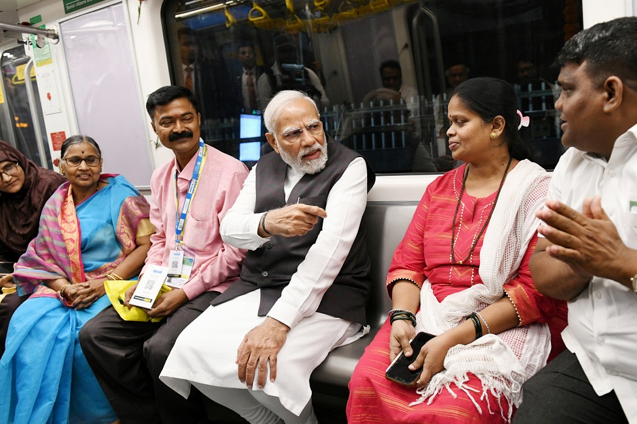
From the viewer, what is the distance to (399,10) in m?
2.85

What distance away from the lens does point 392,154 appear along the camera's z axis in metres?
3.02

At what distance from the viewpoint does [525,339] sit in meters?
1.74

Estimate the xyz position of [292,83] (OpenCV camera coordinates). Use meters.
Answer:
(-0.17, -0.85, 3.37)

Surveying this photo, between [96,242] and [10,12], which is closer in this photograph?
[96,242]

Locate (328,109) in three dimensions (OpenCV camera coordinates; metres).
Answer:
(0.06, -0.66, 3.25)

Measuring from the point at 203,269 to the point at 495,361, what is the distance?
1.65 metres

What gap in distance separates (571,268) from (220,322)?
1.46 meters

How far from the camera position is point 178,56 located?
384cm

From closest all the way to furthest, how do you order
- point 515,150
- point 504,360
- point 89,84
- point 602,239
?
1. point 602,239
2. point 504,360
3. point 515,150
4. point 89,84

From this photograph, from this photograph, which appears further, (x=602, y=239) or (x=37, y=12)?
(x=37, y=12)

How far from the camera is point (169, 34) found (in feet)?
12.5

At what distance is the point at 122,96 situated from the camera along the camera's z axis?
4027 mm

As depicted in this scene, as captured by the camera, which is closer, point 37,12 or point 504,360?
point 504,360

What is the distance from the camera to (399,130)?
9.77 ft

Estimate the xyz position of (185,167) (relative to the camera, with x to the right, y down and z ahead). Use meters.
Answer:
(-0.75, -0.25, 2.93)

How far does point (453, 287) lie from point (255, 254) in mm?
988

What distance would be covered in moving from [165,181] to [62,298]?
2.80 ft

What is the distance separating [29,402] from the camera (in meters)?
2.62

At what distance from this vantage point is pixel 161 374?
2269 millimetres

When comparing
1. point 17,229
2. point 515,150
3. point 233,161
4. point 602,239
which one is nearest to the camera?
point 602,239

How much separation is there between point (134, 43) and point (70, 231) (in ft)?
5.09

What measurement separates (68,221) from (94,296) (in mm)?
518
